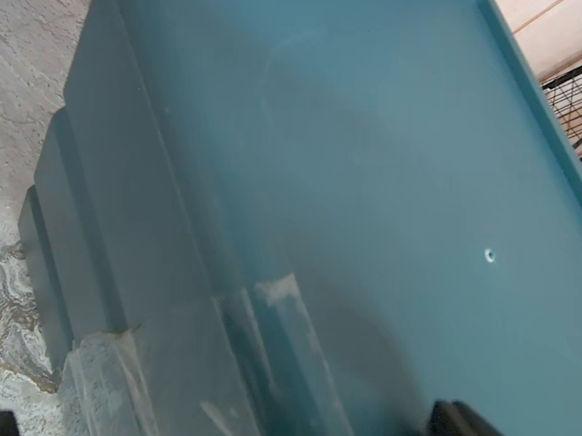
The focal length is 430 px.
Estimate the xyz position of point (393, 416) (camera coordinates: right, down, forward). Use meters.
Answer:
(0.020, 0.038, 0.099)

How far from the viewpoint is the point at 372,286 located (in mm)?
109

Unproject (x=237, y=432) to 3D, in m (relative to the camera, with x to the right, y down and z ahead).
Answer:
(-0.011, 0.039, 0.089)

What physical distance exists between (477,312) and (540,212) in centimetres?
6.4

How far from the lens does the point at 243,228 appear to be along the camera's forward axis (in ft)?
0.287

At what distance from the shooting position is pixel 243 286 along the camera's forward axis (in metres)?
0.085

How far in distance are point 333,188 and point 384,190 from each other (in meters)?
0.020

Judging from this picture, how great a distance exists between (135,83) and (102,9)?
0.082 feet

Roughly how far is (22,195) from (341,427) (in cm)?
25.9

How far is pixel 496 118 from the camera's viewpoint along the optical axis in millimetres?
181

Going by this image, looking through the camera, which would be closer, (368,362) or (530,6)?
(368,362)

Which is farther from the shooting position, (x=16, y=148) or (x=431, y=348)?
(x=16, y=148)

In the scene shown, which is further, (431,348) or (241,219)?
(431,348)

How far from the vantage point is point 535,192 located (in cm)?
18.0

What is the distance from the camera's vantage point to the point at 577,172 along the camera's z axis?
0.654ft

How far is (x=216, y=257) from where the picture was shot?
0.281ft

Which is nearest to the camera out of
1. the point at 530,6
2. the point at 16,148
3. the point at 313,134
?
the point at 313,134

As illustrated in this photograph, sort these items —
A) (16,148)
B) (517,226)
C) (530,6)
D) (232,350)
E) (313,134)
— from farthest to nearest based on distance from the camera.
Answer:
(530,6), (16,148), (517,226), (313,134), (232,350)

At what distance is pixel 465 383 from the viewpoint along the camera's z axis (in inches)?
4.74

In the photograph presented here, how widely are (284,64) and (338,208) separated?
1.52 inches

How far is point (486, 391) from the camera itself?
4.93 inches

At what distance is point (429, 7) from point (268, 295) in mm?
144

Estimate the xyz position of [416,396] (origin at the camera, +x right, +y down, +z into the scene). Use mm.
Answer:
(26, 36, 106)
